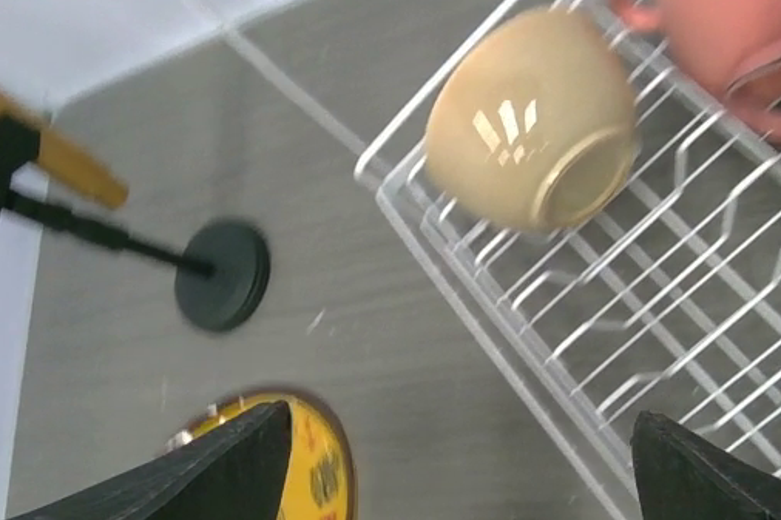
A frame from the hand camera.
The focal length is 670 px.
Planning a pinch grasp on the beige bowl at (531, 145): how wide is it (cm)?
About 10.2 cm

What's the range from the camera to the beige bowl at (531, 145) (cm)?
About 30.7 cm

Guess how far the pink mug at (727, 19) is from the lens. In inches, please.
About 12.1 in

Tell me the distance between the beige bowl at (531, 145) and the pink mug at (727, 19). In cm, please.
About 11.0 cm

